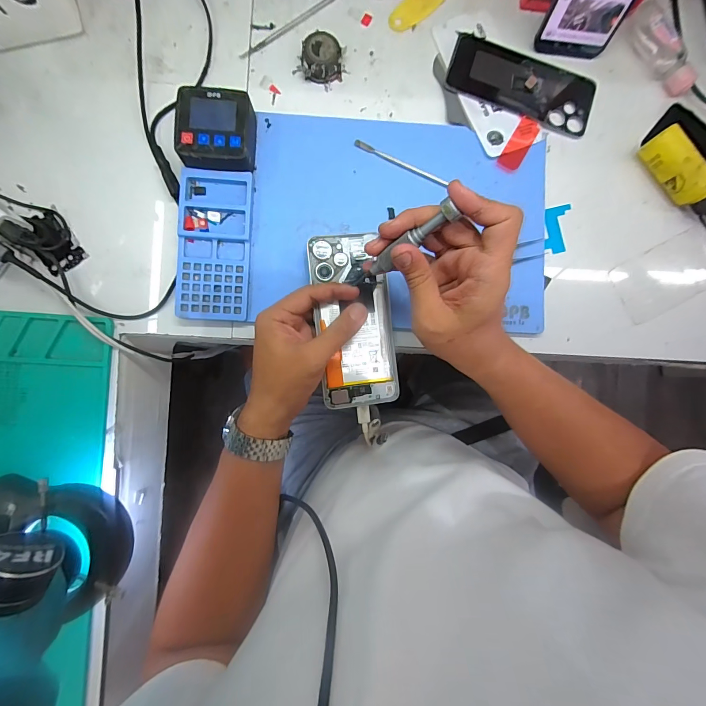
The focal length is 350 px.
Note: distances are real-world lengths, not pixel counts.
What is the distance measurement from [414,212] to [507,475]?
389 mm

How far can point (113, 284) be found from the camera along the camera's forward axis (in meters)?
0.367

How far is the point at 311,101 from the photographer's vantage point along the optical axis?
1.252 ft

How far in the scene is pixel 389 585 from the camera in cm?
22.7

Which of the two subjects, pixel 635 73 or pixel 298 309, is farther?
pixel 635 73

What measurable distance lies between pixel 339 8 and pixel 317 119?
129 mm

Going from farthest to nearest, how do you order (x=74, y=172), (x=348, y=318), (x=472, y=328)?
(x=74, y=172) > (x=348, y=318) > (x=472, y=328)

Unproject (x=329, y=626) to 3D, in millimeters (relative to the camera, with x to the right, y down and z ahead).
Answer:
(-14, 169, 219)

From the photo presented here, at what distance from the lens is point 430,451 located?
0.378 metres

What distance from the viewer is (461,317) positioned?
0.261 m

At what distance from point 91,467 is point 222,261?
0.244 m

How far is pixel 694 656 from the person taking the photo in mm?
164

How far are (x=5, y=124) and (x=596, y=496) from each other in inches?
27.58

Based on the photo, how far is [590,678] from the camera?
0.525ft

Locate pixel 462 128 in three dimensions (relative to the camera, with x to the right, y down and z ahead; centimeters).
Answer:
(11.7, -24.0, 37.9)

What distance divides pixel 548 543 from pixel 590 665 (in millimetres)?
91

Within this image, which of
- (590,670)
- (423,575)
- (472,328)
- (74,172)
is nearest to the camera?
(590,670)

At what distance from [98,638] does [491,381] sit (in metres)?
0.464

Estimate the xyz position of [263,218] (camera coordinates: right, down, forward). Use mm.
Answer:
(-92, -139, 366)

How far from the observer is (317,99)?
1.253ft

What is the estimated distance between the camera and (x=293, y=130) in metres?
0.374

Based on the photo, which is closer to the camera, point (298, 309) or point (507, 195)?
point (298, 309)

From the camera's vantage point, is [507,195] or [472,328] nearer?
[472,328]
